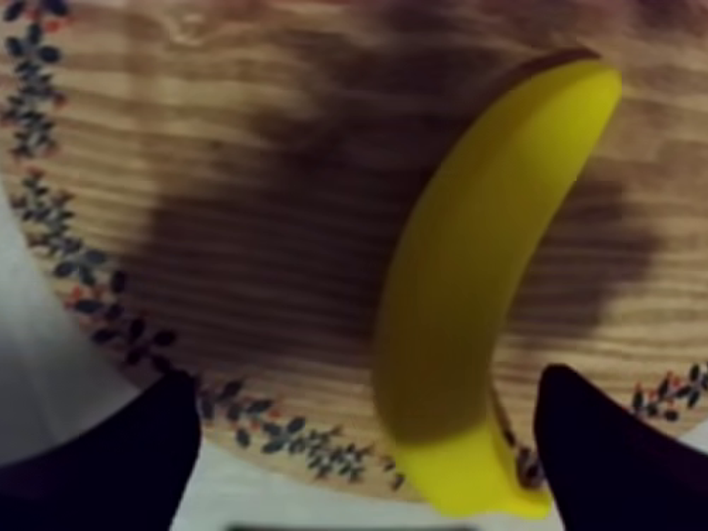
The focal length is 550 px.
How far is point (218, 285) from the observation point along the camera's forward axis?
0.155 m

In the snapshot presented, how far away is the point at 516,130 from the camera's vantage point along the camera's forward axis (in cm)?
11.6

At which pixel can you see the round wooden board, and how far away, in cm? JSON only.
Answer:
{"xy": [253, 185], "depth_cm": 14.6}

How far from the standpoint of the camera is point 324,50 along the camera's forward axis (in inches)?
5.23

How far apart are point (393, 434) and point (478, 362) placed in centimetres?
3.1

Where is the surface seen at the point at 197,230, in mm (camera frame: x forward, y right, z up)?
(150, -44, 10)

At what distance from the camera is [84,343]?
17.0 centimetres

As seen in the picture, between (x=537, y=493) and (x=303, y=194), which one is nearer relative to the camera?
(x=303, y=194)

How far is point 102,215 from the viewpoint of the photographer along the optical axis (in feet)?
0.475

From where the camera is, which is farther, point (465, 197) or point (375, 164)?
point (375, 164)

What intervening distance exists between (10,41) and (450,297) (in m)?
0.137

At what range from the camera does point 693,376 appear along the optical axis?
164 millimetres

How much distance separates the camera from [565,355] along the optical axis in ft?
0.548

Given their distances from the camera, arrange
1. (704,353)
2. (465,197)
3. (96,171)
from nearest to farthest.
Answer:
(465,197) → (96,171) → (704,353)

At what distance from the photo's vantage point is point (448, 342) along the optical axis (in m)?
0.127

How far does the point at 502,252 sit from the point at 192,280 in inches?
3.42

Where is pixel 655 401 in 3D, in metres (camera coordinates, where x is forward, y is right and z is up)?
(0.168, 0.105, -0.048)

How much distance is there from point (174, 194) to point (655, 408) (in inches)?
6.79
